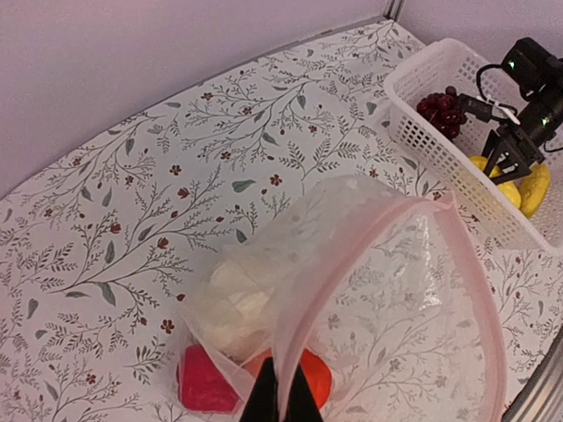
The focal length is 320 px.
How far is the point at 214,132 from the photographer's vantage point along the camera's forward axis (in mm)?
456

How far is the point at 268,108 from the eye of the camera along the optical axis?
0.48 m

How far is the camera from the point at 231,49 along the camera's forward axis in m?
0.50

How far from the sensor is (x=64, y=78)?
340mm

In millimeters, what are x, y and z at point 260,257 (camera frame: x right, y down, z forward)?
(-25, 54, 363)

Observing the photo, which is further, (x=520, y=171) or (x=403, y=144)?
(x=403, y=144)

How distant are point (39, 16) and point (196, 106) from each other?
282 millimetres

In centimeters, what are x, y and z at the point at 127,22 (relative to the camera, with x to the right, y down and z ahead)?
(-21.0, -25.7, 34.1)

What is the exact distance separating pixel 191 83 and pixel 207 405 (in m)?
0.49

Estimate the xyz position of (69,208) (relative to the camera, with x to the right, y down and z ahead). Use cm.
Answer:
(-31.1, -0.4, 39.2)

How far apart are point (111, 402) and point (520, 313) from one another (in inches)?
22.73

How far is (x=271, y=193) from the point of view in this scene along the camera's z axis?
16.54 inches

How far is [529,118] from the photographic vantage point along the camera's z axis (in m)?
0.34

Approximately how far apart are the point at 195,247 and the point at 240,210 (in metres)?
0.08

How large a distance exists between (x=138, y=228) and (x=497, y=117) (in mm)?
523

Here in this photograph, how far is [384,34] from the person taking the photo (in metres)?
0.60

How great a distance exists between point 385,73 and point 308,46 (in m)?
0.16

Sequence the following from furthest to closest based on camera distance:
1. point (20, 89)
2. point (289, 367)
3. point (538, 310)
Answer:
point (538, 310)
point (20, 89)
point (289, 367)

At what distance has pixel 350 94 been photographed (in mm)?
507

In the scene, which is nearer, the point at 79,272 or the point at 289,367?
the point at 289,367

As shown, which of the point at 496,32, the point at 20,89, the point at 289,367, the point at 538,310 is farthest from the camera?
the point at 496,32

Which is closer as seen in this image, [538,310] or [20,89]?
[20,89]

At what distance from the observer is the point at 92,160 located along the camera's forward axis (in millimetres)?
426
